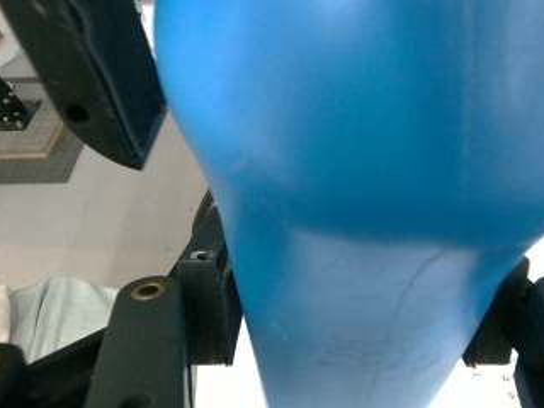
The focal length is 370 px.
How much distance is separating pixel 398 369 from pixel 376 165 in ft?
0.16

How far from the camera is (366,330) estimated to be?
61 mm

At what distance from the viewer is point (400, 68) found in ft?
0.12

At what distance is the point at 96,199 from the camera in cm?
124.4

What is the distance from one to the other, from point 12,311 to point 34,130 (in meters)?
1.22

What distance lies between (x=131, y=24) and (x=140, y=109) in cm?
1.5

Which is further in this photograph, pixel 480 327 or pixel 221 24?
pixel 480 327

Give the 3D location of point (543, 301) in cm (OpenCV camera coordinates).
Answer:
(4.9, 1.8, 6.3)

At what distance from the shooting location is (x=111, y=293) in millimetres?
485

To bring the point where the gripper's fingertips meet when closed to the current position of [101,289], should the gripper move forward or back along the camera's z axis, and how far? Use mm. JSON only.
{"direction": "forward", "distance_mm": 375}

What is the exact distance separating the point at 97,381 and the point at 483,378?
11.46 inches

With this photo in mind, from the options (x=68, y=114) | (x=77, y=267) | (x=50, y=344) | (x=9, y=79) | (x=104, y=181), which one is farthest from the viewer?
(x=9, y=79)

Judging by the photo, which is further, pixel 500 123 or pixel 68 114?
pixel 68 114

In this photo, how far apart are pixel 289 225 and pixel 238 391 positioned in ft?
0.85

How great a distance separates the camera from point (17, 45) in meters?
1.81

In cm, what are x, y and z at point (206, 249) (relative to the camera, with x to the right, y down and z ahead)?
(-1.4, 1.0, 8.0)

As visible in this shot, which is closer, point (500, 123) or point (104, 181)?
point (500, 123)

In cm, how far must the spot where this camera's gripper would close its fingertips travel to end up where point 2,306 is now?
45.1

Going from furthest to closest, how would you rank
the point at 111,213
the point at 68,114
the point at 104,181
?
the point at 104,181, the point at 111,213, the point at 68,114

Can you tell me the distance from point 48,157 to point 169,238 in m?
0.60

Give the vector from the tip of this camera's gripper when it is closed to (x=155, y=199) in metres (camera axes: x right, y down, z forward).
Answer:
(-0.391, -0.020, 1.117)

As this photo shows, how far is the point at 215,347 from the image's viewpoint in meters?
0.08

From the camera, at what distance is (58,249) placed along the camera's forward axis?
1144 mm

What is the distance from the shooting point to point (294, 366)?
3.02 inches

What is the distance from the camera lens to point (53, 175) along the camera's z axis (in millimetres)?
1318

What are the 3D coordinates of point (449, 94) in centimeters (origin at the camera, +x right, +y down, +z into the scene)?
(1.8, -1.1, 3.7)

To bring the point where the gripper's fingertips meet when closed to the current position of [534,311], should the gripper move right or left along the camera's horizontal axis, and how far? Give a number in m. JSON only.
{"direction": "right", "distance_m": 0.031}
